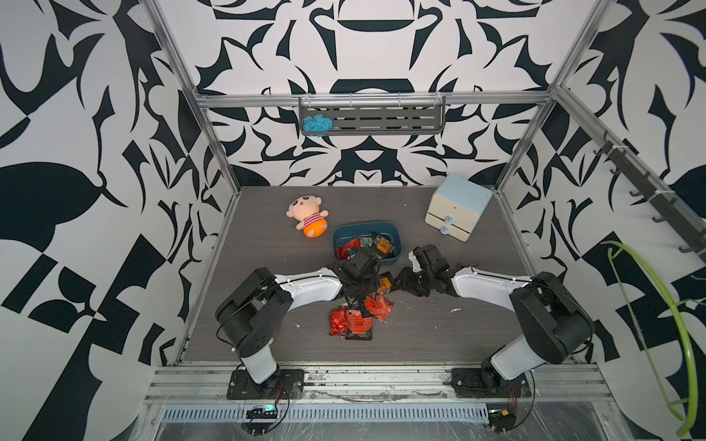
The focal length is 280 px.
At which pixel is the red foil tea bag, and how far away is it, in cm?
(338, 324), 82.3 cm
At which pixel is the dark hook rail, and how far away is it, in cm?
(619, 156), 68.3 cm
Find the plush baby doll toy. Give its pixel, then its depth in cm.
(305, 208), 104.7 cm
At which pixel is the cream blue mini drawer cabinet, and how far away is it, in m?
(455, 209), 0.973 m
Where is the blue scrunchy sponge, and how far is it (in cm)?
(317, 124), 92.0 cm
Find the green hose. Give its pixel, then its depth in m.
(610, 251), 0.721 m
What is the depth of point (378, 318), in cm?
86.4
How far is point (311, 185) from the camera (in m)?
1.252
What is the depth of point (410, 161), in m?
1.165
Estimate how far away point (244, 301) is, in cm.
48.3
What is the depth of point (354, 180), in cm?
124.7
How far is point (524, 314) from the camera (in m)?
0.471
